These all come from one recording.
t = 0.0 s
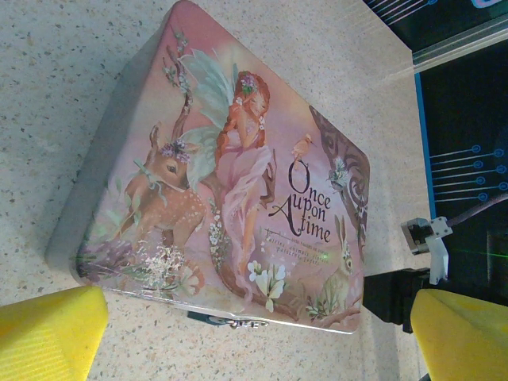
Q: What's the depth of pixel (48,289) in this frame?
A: 194 millimetres
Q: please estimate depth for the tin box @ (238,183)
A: 201 millimetres
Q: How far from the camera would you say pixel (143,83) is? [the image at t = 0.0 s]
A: 165 millimetres
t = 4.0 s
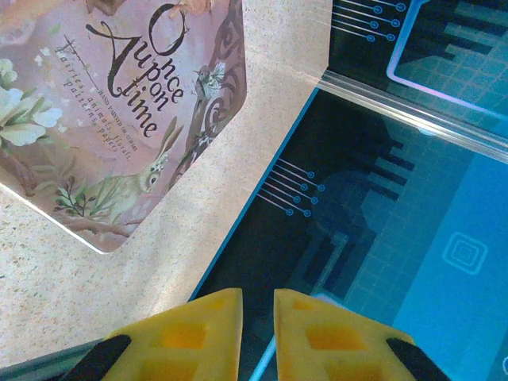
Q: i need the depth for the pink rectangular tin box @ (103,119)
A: 155 millimetres
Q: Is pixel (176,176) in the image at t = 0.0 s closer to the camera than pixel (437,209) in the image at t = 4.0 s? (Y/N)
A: Y
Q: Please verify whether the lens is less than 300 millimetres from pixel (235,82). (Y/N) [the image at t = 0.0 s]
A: Y
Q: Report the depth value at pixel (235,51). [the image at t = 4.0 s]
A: 229 millimetres
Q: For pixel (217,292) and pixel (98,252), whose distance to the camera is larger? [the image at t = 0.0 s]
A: pixel (217,292)
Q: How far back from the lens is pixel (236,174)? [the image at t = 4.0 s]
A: 589 millimetres
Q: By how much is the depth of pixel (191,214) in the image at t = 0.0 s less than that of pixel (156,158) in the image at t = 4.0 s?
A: 33 millimetres
